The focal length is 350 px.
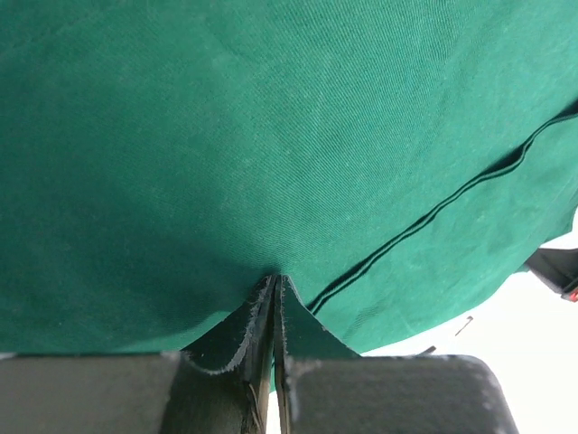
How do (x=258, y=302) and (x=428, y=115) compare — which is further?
(x=428, y=115)

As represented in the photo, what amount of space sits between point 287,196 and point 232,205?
0.021 meters

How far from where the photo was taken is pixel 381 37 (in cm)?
10.5

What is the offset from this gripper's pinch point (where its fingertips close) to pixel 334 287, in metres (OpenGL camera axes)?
(0.030, -0.012, -0.043)

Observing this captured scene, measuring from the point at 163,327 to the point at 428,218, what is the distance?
0.151 metres

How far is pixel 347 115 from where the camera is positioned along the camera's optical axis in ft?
0.389

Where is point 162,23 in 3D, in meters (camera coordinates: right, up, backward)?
(-0.029, 0.042, -0.075)

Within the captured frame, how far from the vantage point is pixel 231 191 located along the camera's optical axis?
0.111 m

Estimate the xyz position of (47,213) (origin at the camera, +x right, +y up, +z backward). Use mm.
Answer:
(-61, 2, -86)

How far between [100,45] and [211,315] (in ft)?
0.327

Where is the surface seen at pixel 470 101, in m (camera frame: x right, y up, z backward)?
(0.077, 0.052, -0.154)

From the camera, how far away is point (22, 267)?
0.290 feet

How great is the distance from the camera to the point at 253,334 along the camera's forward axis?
86 millimetres

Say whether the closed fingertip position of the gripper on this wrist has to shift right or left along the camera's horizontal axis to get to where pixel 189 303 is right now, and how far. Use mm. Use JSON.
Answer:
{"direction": "left", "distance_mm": 31}

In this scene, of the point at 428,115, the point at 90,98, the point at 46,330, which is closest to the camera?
the point at 90,98

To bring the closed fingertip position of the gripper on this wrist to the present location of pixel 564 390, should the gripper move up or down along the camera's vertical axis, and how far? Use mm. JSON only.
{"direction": "down", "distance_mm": 366}

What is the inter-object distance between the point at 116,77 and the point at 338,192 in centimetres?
8.7

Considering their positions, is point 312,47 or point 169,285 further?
point 169,285

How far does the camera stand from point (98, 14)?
0.225 feet

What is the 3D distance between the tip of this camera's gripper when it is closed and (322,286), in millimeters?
44

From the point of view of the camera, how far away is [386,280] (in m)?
0.219

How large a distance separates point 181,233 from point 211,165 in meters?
0.024

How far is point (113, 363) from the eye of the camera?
33 millimetres

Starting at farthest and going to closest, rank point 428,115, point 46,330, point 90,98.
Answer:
point 428,115 > point 46,330 > point 90,98

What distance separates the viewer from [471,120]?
16.5cm

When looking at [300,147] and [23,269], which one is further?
[300,147]

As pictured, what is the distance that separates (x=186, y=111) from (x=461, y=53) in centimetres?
10.3
